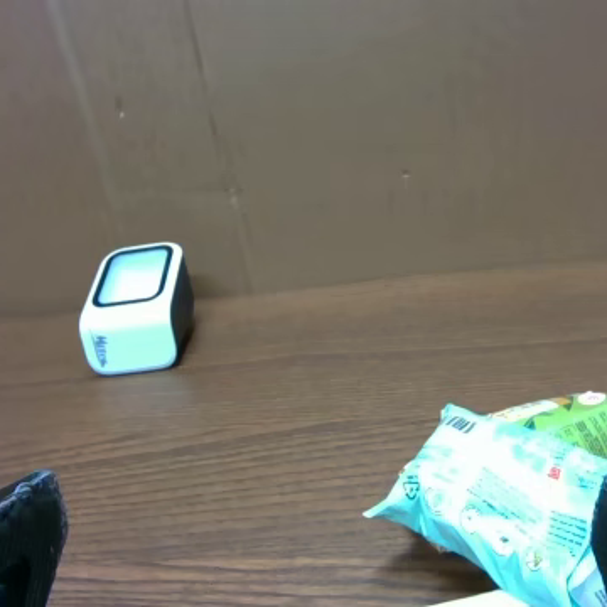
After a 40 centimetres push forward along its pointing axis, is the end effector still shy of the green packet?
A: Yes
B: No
B
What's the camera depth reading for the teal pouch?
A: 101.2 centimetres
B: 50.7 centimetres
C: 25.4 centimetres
C
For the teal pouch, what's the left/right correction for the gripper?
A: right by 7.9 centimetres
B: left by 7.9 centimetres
A
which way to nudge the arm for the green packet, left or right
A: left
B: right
B
